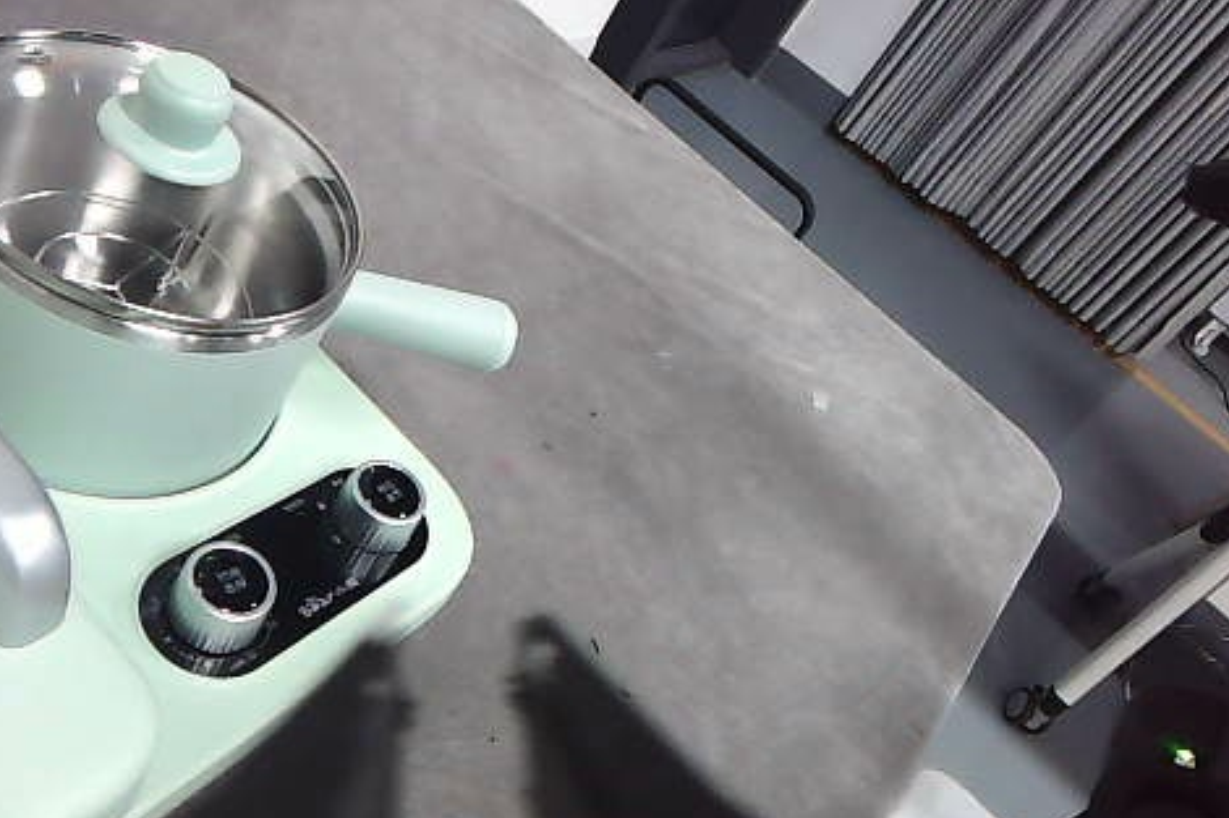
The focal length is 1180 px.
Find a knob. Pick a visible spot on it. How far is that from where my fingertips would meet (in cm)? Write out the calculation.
Where the fingertips would meet: pixel (471, 657), depth ≈ 12.3 cm
Knob: pixel (223, 586), depth ≈ 40.1 cm
Ahead = object depth - fingertip depth = 40.1 - 12.3 = 27.8 cm
Right of the fingertips ≈ -8.1 cm
Down from the fingertips ≈ 4.3 cm
Straight-line distance = √(ahead² + right² + down²) = √(27.8² + (-8.1)² + 4.3²) = 29.3 cm
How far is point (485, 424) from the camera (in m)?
0.644
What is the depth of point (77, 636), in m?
0.348
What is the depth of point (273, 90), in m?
0.782
